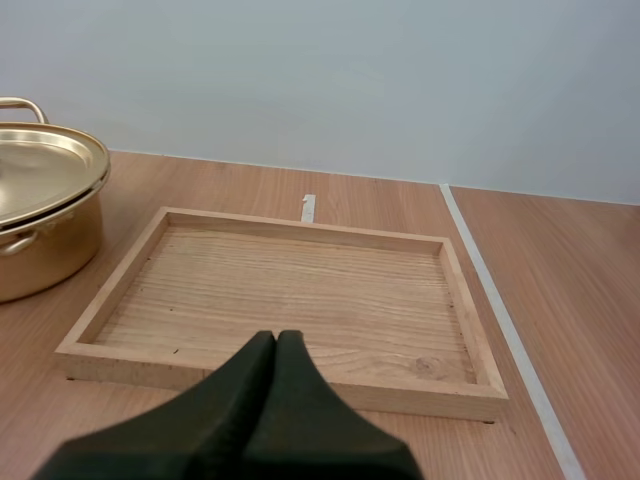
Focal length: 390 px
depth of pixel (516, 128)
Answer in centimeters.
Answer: 43.9 centimeters
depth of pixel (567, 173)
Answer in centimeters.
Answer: 47.0 centimeters
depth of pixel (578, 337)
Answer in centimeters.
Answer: 29.8 centimeters
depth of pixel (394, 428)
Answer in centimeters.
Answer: 22.7 centimeters
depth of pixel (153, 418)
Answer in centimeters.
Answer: 6.2 centimeters
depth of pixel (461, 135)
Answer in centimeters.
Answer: 44.7 centimeters
